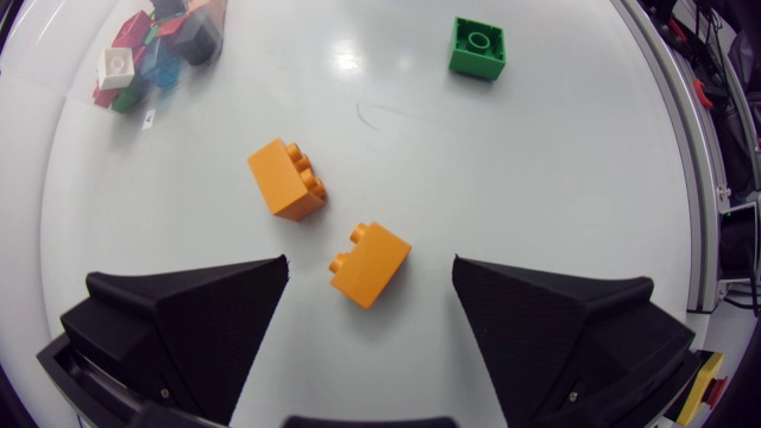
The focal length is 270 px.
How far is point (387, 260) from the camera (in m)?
0.10
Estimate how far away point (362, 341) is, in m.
0.13
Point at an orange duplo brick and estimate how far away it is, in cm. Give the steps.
Pixel: (363, 268)
Endpoints: (344, 293), (388, 231)
Size in pixels = sqrt((388 - 344)**2 + (293 - 231)**2) = 76 px
True size ~ 2.9 cm
Distance = focal length * true size / size in pixels = 270 * 2.9 / 76 = 10.3 cm
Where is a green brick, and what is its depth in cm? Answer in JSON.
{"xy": [477, 49], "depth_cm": 13.3}
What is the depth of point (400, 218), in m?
0.14
